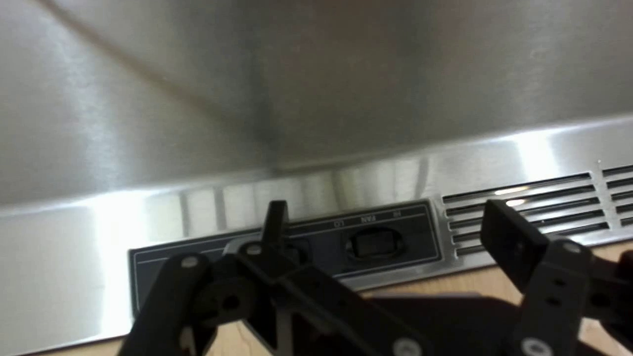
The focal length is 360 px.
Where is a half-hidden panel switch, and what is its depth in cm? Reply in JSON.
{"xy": [377, 243], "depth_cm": 17.4}
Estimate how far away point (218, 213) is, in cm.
17.5
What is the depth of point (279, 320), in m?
0.097
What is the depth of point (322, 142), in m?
0.168
